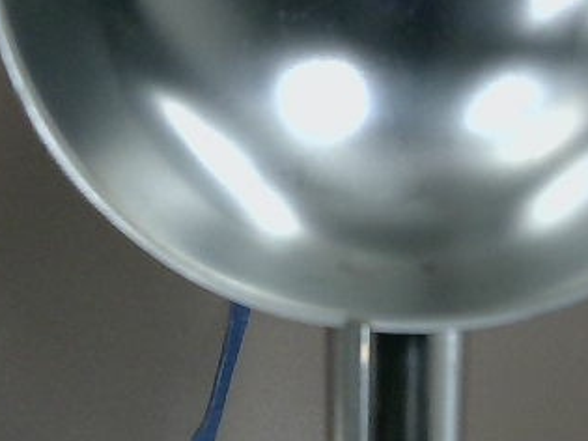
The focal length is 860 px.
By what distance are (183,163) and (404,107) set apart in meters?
0.04

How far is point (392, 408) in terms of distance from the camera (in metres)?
0.10

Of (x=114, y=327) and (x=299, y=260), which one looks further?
(x=114, y=327)

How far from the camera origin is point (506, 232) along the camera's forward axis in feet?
0.42

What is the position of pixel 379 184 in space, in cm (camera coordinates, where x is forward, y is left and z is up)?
(13.4, -1.3, 0.6)

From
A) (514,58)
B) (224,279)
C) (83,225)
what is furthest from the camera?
(83,225)

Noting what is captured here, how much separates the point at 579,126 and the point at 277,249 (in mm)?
50

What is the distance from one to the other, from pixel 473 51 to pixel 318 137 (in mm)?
29

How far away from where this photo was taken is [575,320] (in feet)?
1.13

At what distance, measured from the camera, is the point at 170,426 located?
0.35 m

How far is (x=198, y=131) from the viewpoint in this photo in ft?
0.43

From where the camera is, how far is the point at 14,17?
11.8 cm

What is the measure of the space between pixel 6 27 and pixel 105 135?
0.063 ft

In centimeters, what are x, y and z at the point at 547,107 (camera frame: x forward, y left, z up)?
(13.5, -4.0, 1.8)

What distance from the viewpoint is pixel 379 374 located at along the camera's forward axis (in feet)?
0.34

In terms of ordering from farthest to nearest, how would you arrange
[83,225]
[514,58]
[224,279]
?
1. [83,225]
2. [514,58]
3. [224,279]

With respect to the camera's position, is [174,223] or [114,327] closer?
[174,223]

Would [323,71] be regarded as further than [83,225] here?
No

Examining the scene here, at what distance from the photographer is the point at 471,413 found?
1.155 feet

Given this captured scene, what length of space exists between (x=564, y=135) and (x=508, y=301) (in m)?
0.03

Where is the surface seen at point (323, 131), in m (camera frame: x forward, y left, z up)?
(0.137, -0.005, 0.014)

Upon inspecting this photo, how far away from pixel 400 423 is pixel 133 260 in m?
0.24

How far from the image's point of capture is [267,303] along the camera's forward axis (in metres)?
0.12
